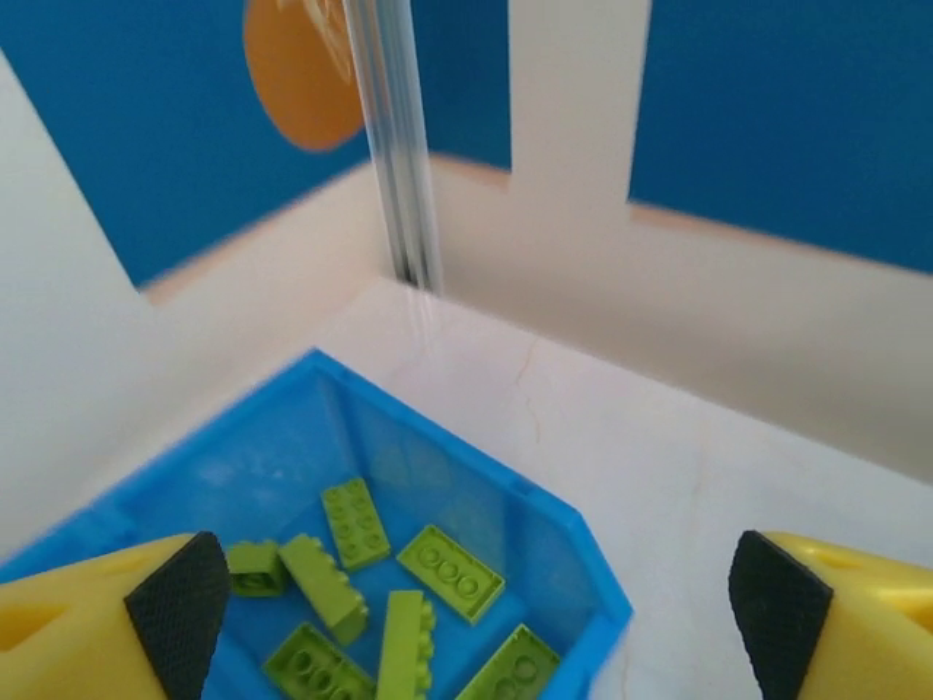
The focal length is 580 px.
To avoid the green brick near (x=442, y=565), the gripper should sidestep right.
The green brick near (x=442, y=565) sits, compared with the blue tray near (x=248, y=477), to the right in the photo.
